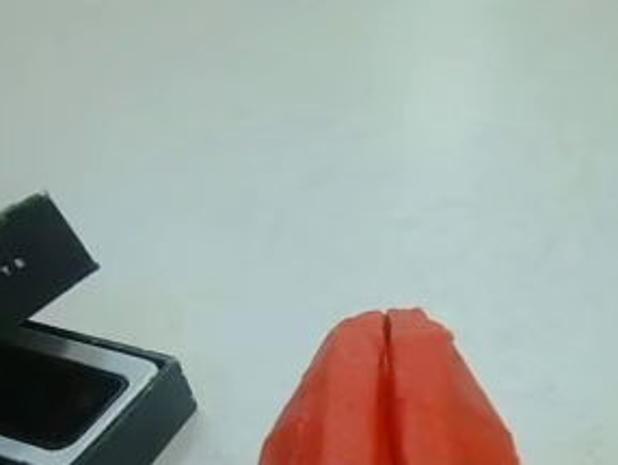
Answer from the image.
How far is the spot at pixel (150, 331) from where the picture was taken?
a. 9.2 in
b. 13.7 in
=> a
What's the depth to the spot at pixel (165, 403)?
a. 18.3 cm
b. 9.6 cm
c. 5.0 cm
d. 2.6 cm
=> a
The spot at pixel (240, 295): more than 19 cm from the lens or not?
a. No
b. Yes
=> b
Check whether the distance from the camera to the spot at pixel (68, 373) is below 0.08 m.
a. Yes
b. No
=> b
